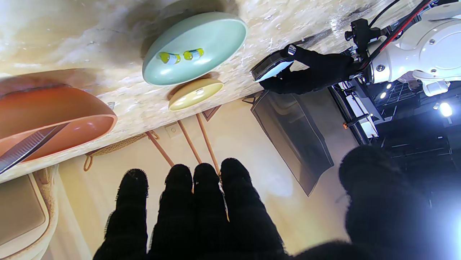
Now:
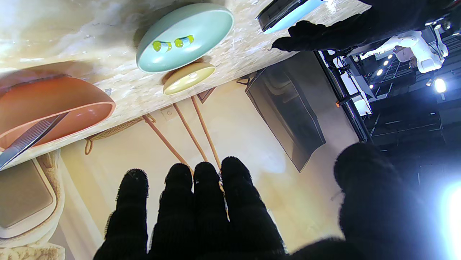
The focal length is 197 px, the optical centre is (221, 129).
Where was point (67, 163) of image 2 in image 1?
[65, 179]
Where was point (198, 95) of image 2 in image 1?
[203, 113]
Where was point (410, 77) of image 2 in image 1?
[414, 100]
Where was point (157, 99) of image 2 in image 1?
[162, 115]
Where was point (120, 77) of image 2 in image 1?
[124, 90]
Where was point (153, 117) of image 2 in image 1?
[157, 134]
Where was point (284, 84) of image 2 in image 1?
[290, 104]
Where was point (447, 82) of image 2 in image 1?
[453, 106]
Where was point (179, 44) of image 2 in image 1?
[188, 56]
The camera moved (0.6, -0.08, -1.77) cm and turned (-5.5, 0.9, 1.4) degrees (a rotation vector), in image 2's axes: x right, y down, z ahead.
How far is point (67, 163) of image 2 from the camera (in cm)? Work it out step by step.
Same point in image 1: (65, 179)
Lens distortion: small
With the camera's turn undone = (65, 179) rotated by (5.5, -0.9, -1.4) degrees = (64, 164)
Disparity in x = 64 - 67 = -3 px, too small to triangulate
Estimated depth ~ 43.8 cm
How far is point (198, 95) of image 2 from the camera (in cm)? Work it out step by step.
Same point in image 1: (203, 113)
Lens distortion: small
With the camera's turn undone = (203, 113) rotated by (5.5, -0.9, -1.4) degrees = (199, 94)
Disparity in x = 199 - 198 = 1 px, too small to triangulate
Estimated depth ~ 67.4 cm
